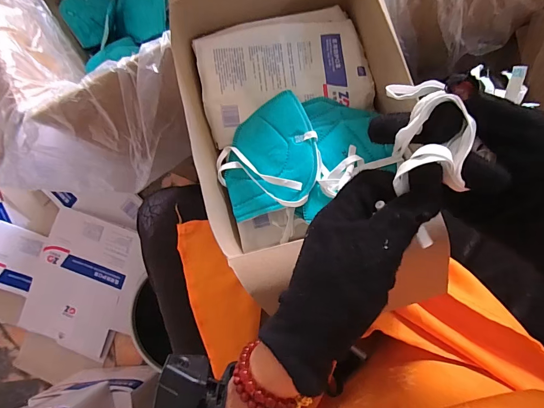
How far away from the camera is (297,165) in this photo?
332 mm

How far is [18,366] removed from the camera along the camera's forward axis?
0.97 metres

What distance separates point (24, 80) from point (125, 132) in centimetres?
14.9

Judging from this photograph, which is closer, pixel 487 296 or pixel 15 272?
pixel 487 296

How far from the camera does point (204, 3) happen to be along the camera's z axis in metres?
0.35

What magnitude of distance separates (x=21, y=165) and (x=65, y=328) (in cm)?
64.2

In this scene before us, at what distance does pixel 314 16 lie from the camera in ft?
1.26

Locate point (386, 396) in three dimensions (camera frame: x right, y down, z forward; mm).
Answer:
(104, 173, 296)

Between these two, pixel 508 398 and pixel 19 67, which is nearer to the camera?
pixel 508 398

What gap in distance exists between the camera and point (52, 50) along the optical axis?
1.879 feet

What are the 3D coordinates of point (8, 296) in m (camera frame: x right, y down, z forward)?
(-0.748, 0.263, 1.001)

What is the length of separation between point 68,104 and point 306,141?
32.2 cm

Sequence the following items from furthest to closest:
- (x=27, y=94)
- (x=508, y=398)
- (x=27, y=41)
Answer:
1. (x=27, y=41)
2. (x=27, y=94)
3. (x=508, y=398)

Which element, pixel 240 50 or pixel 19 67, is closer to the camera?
pixel 240 50

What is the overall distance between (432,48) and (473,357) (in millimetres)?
407

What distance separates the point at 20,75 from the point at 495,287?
0.65 metres

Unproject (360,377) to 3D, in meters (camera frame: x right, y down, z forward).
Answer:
(0.088, 0.172, 0.327)

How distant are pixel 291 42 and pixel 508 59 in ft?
1.25

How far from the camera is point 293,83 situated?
0.37 m

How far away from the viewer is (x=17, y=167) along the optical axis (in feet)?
1.69

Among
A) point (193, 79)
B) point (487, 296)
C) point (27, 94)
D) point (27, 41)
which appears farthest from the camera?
point (27, 41)

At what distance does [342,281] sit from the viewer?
0.20 metres

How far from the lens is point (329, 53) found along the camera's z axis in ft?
1.22
